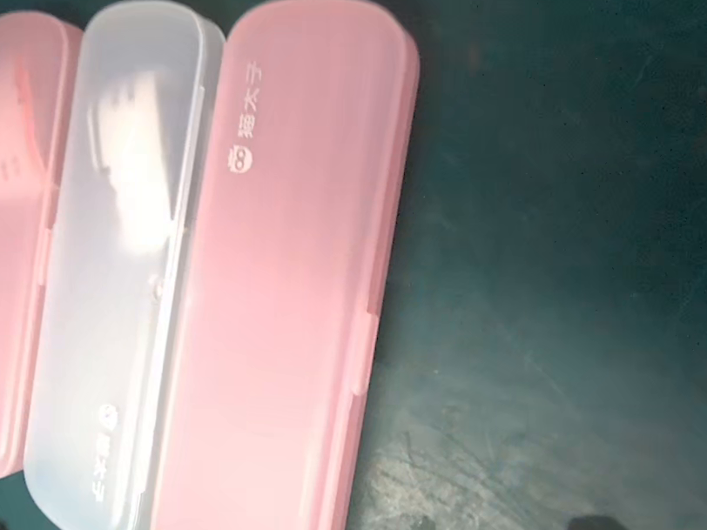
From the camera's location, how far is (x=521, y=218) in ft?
0.630

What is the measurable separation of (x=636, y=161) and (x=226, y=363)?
0.148 metres

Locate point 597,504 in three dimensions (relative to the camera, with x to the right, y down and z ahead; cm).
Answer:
(6.8, 6.3, 18.4)

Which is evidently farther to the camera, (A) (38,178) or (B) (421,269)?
(A) (38,178)

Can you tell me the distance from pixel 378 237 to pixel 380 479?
3.14 inches

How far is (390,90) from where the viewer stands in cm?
19.2

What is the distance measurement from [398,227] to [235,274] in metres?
0.062

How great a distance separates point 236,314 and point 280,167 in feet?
0.177

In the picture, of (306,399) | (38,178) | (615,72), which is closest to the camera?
(615,72)

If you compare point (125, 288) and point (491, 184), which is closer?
point (491, 184)

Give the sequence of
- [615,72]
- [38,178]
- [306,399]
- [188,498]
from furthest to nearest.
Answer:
1. [38,178]
2. [188,498]
3. [306,399]
4. [615,72]

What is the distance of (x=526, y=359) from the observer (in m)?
0.191

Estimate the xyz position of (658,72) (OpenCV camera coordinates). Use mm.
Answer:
(85, -51, 176)

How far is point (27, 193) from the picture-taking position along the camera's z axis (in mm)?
268

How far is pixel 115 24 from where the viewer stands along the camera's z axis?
244 mm

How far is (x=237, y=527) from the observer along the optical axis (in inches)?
8.48

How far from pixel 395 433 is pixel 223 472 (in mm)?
66

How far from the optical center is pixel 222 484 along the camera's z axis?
21.9cm

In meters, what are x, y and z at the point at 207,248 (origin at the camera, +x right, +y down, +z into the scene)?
(-0.058, -0.007, 0.223)

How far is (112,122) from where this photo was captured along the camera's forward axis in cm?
24.4

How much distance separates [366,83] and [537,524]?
0.455ft

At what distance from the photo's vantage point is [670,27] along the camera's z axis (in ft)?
0.574

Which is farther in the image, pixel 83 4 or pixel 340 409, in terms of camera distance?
pixel 83 4
